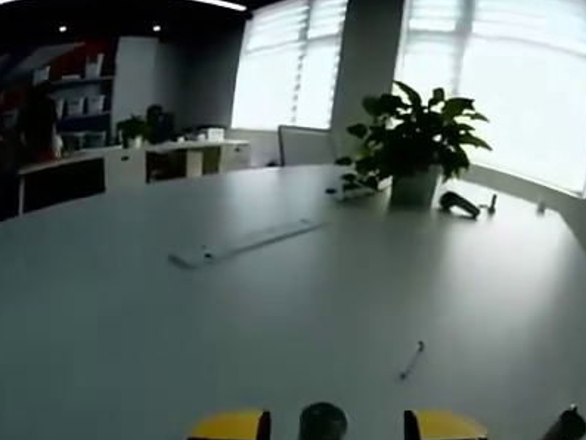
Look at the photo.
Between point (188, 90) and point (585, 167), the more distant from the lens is point (188, 90).
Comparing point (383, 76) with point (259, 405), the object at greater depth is point (383, 76).
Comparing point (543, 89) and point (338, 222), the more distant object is point (543, 89).
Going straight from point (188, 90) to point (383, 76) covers 3.65 metres.
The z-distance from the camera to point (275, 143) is 3.77 metres.
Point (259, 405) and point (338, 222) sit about 0.45 metres from each other.
